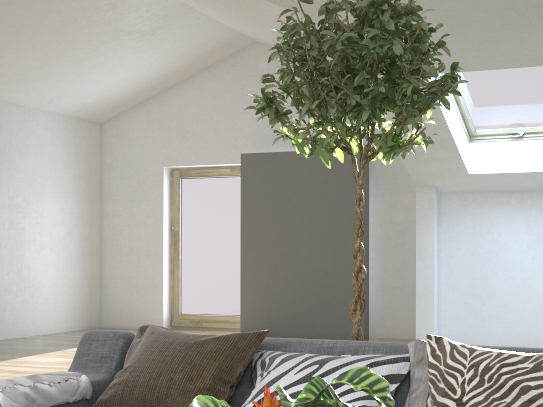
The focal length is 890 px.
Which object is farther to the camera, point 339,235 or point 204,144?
point 204,144

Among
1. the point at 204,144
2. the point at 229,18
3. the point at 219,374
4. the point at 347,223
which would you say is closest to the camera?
the point at 219,374

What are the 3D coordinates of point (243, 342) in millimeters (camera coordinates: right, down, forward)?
(-91, 456, 2895)

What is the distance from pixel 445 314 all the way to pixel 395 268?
1256 millimetres

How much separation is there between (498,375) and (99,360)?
152cm

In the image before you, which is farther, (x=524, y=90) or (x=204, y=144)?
(x=204, y=144)

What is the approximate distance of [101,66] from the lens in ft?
34.6

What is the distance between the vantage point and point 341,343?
292 centimetres

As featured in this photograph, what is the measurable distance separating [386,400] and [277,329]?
9.58 m

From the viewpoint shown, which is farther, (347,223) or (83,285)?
(83,285)

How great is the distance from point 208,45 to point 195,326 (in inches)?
143

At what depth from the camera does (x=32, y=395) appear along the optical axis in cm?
273

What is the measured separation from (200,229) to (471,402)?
9.63 m

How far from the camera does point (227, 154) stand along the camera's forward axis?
37.7ft

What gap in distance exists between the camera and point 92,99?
1139 centimetres

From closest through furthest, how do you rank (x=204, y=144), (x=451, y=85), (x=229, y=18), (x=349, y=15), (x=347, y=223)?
(x=451, y=85) < (x=349, y=15) < (x=229, y=18) < (x=347, y=223) < (x=204, y=144)

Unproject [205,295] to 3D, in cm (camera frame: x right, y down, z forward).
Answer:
(-87, 122, 1173)

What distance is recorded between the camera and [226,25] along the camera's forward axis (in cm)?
1061

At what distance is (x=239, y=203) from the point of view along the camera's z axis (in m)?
11.6

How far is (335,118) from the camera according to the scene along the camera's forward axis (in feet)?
10.6

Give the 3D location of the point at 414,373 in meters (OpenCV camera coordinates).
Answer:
(0.43, 0.52, 2.66)

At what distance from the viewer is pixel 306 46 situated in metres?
3.21

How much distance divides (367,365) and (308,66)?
3.83ft
